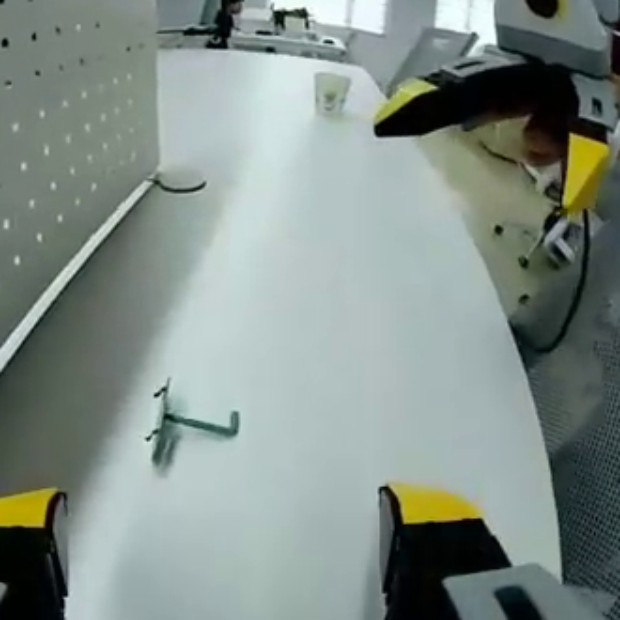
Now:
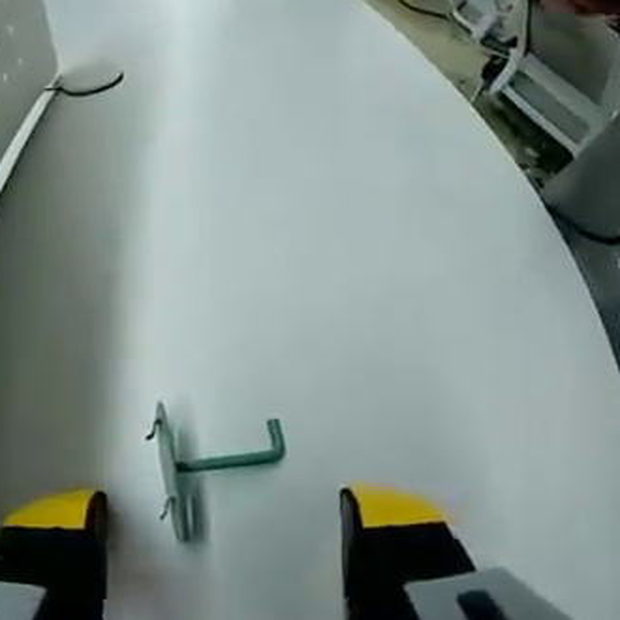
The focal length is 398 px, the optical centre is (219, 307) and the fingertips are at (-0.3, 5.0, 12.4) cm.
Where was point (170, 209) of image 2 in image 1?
[212, 285]
